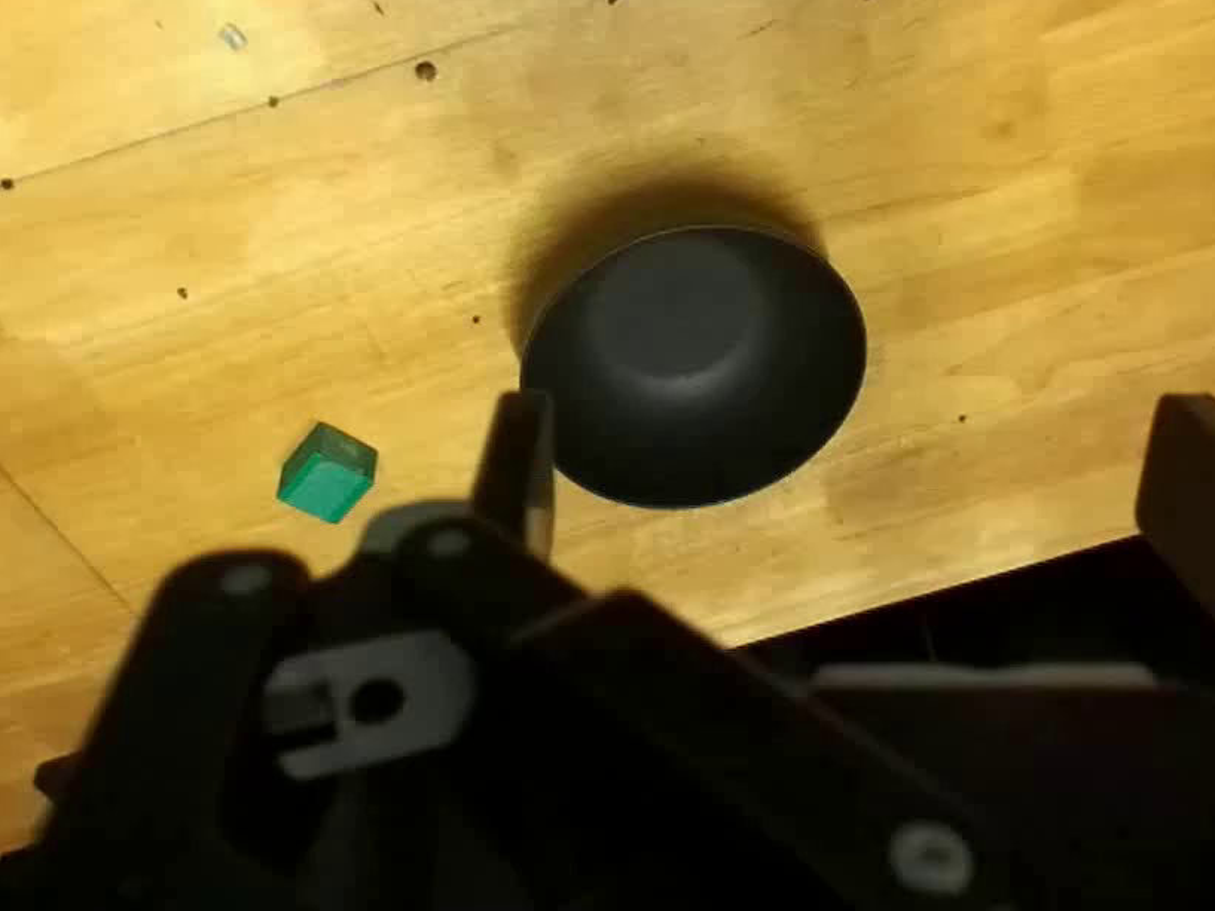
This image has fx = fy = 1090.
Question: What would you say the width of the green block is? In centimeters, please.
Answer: 4.4 cm

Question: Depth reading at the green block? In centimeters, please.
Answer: 58.1 cm

